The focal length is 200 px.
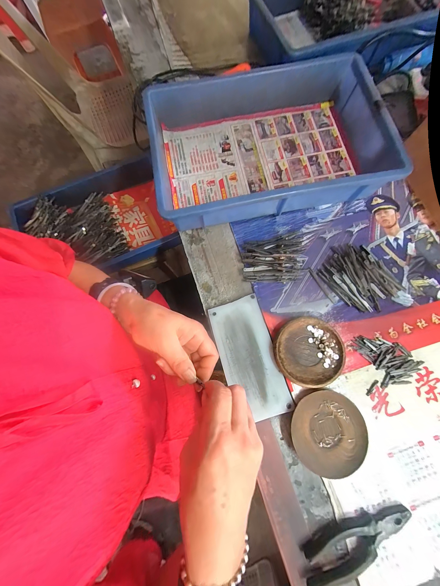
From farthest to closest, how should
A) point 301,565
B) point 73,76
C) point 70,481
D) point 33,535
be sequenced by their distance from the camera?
point 73,76 → point 301,565 → point 70,481 → point 33,535

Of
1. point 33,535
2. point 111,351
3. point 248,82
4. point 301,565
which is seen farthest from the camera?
point 248,82

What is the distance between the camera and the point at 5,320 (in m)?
0.162

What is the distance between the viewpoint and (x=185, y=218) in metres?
0.339

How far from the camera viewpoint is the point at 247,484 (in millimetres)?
165

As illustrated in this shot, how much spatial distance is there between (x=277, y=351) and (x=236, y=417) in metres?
0.172

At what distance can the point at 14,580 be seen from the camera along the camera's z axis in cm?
12.0

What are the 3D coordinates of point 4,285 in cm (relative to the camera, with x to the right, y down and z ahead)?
(-19.1, -0.7, 17.7)

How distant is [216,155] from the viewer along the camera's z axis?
17.35 inches

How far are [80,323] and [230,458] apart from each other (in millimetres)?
194

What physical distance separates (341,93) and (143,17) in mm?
630

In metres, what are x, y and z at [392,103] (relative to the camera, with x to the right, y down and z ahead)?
(0.383, -0.423, 0.445)

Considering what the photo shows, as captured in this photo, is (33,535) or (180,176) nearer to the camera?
(33,535)

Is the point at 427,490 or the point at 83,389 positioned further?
the point at 427,490

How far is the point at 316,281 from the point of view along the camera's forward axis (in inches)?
14.85

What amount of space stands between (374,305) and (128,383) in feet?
1.351

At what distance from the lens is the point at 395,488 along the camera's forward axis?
0.303 metres

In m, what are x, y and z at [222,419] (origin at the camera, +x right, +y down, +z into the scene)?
(0.002, 0.109, 0.173)

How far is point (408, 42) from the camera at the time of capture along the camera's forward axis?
43.3 cm

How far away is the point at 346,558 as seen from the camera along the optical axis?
0.923ft

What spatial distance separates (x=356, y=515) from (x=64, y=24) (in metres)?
1.754

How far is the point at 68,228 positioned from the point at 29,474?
0.621 meters

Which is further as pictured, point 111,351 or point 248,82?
point 248,82
